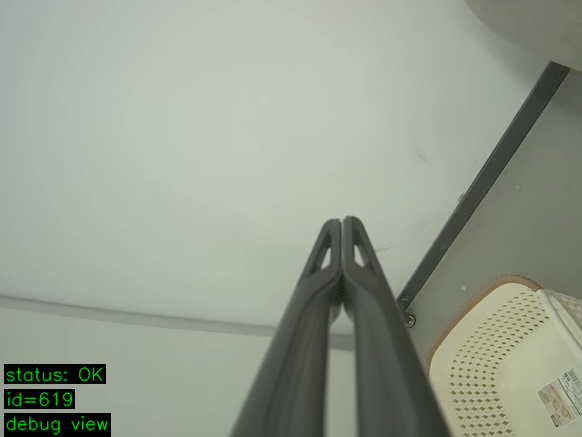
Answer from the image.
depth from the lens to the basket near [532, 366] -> 473 mm
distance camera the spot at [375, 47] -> 480 mm
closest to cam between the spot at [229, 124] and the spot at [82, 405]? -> the spot at [229, 124]
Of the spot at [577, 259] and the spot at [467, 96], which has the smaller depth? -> the spot at [577, 259]
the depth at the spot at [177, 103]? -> 537 mm
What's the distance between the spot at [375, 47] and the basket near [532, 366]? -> 571 mm
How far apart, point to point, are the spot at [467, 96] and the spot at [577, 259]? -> 321 mm
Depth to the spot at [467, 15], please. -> 448 mm
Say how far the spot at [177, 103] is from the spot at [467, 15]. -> 473 mm
